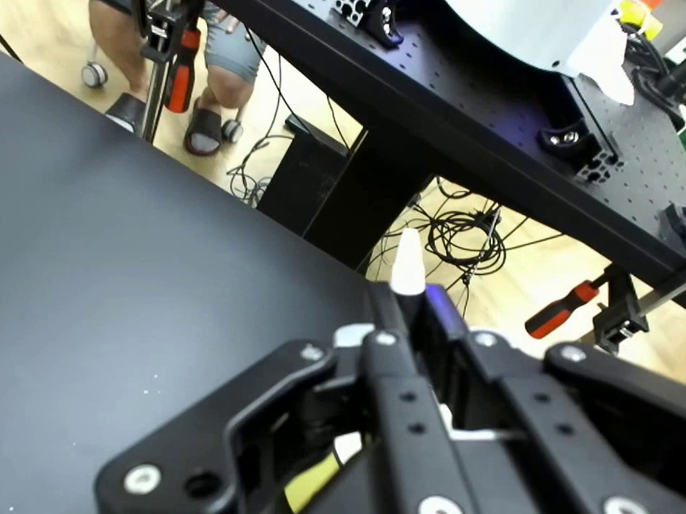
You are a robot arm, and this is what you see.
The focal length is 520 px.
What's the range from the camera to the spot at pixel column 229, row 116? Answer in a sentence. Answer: The camera sees the spot at pixel column 229, row 116 at a depth of 68.2 in.
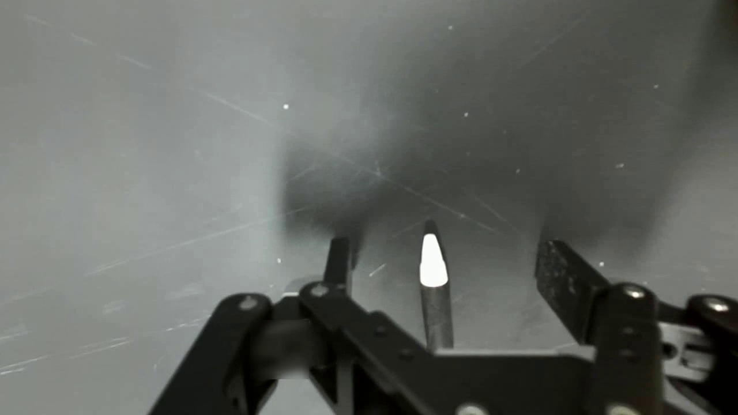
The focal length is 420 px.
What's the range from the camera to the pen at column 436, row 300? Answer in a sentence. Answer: The camera sees the pen at column 436, row 300 at a depth of 6.9 in.
